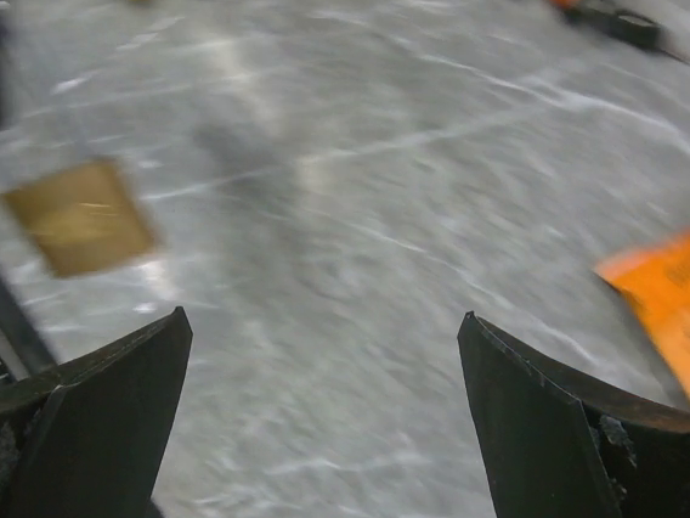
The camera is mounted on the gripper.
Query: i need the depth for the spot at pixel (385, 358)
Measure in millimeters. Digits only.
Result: 351
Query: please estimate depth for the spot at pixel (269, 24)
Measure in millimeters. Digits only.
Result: 368
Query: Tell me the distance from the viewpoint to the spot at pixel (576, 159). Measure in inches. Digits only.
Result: 14.5
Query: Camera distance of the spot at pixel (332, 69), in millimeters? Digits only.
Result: 367
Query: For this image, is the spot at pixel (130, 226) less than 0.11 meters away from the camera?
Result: No
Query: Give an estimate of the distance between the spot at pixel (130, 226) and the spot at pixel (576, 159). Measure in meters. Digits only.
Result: 0.322
